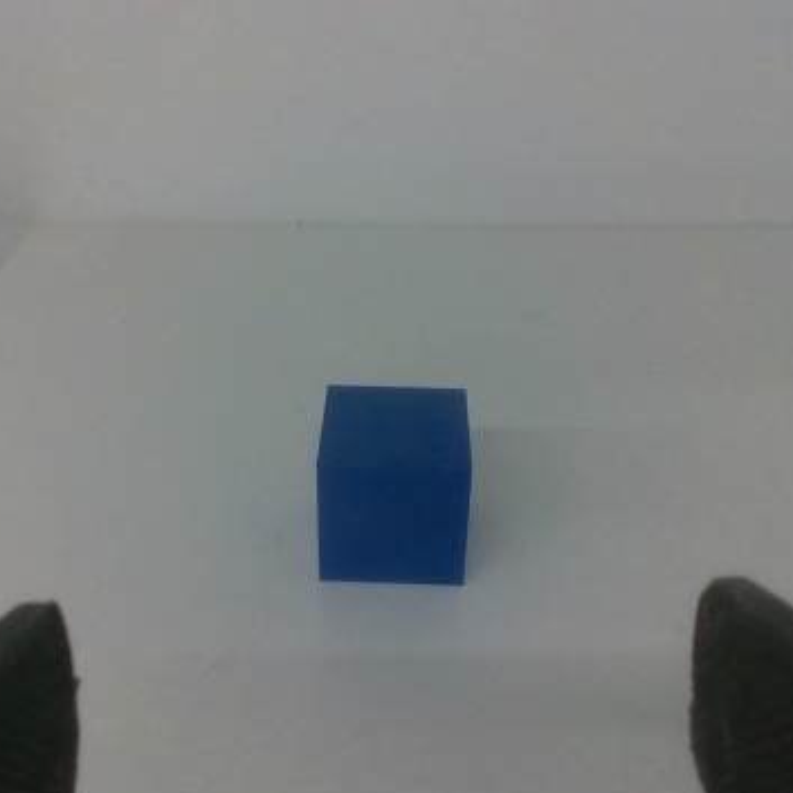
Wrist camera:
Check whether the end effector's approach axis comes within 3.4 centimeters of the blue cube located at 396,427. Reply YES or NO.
NO
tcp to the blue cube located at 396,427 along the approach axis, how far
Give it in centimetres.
21.4 centimeters from the fingertips.
